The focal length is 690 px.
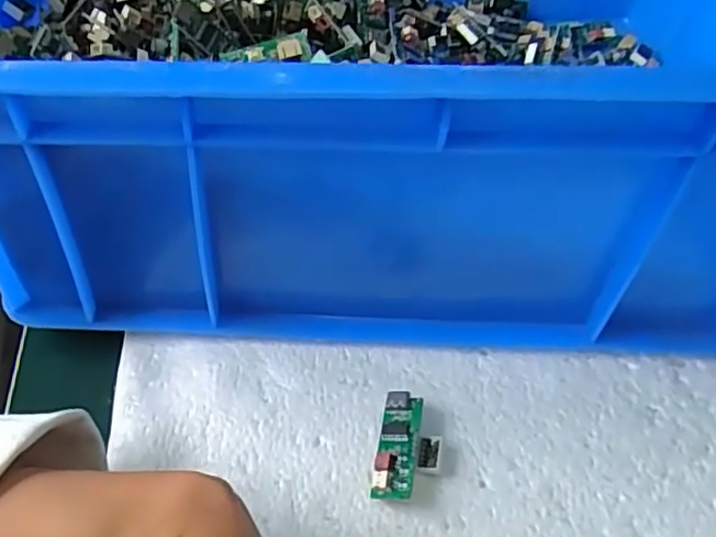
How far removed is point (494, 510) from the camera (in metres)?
0.25

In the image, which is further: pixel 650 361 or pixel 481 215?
pixel 650 361

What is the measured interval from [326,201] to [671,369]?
6.09 inches

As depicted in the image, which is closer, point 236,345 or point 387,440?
point 387,440

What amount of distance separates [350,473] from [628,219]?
127 mm

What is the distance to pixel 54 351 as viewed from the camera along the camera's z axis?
270 millimetres

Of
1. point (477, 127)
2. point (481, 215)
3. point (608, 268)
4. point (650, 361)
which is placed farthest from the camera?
point (650, 361)

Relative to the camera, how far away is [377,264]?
0.877 ft

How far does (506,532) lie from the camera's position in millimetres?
244

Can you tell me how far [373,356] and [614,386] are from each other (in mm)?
91

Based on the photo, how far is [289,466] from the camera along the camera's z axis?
0.818 feet

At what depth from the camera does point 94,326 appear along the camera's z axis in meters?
0.27

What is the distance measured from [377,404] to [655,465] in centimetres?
9.8

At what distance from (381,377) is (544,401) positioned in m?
0.06

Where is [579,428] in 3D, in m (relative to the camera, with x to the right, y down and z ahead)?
(0.080, 0.059, 0.270)

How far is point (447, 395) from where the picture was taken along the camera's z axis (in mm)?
272

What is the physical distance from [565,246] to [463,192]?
4.9 cm

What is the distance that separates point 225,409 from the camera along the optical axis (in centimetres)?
25.9

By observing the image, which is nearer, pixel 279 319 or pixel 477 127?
pixel 477 127

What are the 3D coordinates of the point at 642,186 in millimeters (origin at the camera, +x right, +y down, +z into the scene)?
(85, -25, 223)

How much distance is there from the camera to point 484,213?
0.24 m

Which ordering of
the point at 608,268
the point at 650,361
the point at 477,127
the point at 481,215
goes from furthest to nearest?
the point at 650,361
the point at 608,268
the point at 481,215
the point at 477,127

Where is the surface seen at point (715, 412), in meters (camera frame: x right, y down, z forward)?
(0.130, 0.053, 0.278)
